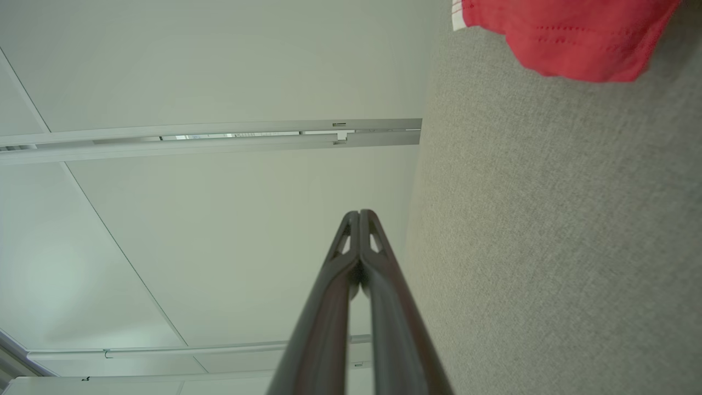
Relative to the camera, the spot at (465, 347) sits at a depth of 27 cm.
Between the spot at (260, 75) and the spot at (640, 129), the lens is nearest to the spot at (640, 129).
The spot at (89, 201) lies at roughly 77 cm from the camera.
As for the spot at (78, 335) and the spot at (593, 344), the farther away is the spot at (78, 335).
